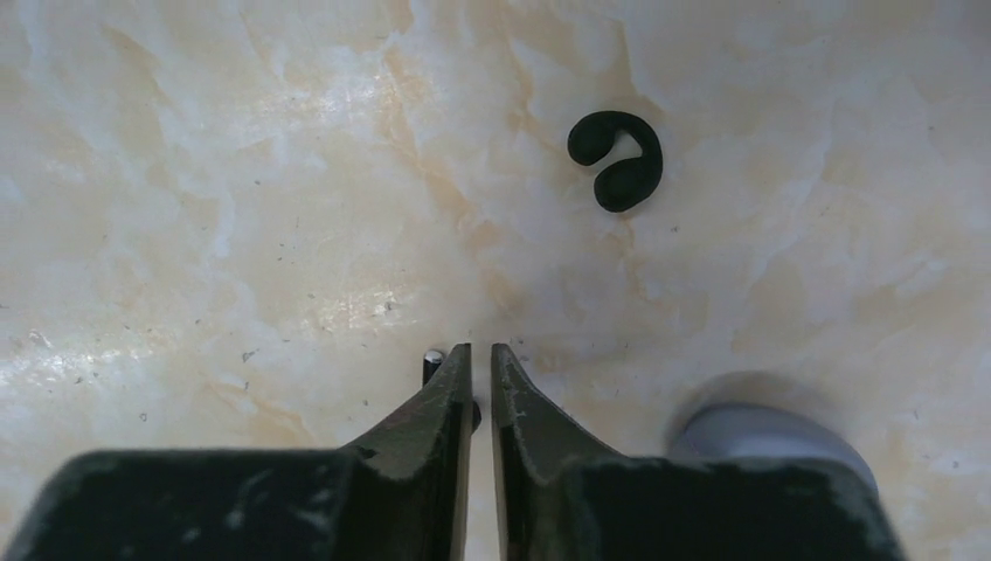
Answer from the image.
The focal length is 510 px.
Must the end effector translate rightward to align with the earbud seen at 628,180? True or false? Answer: true
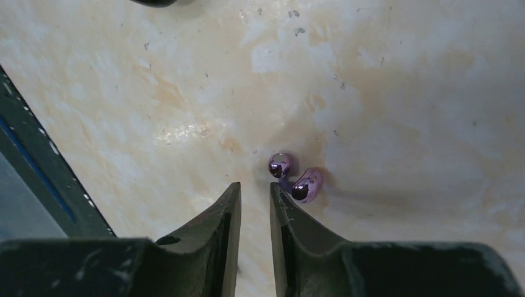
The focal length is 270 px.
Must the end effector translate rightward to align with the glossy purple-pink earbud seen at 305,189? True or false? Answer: true
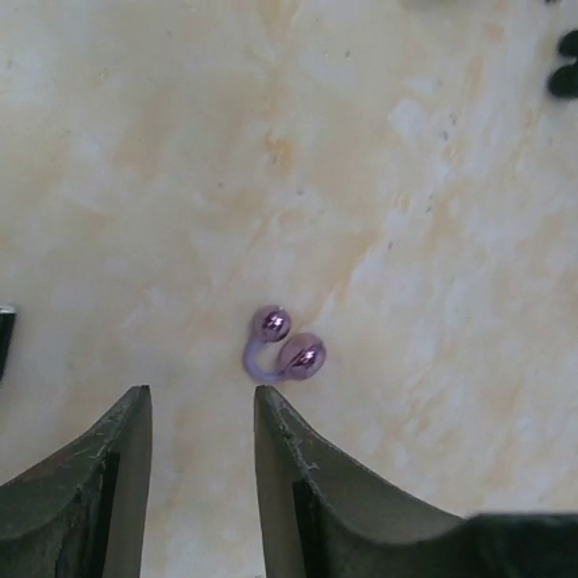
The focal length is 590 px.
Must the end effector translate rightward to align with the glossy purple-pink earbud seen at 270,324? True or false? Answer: true
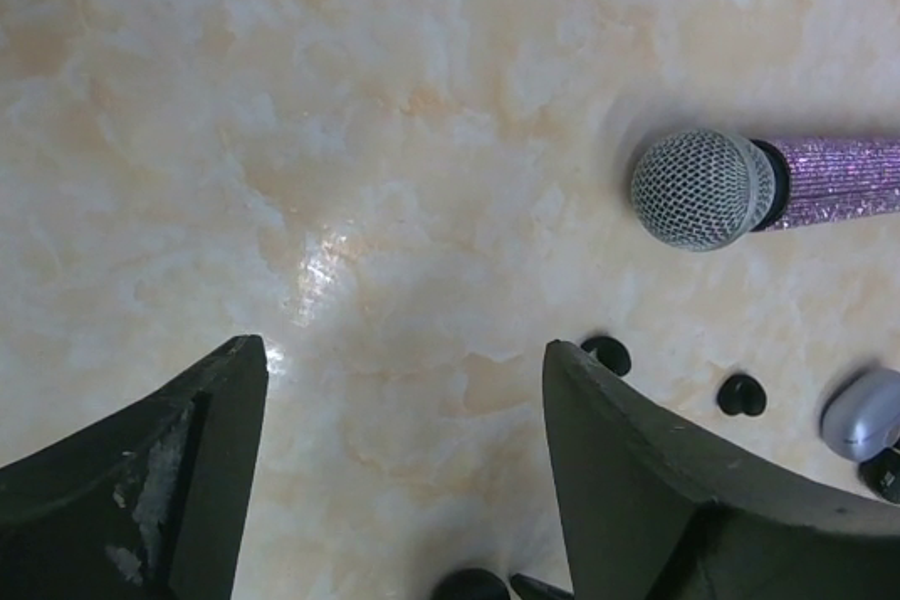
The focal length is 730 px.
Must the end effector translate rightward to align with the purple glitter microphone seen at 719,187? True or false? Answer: true
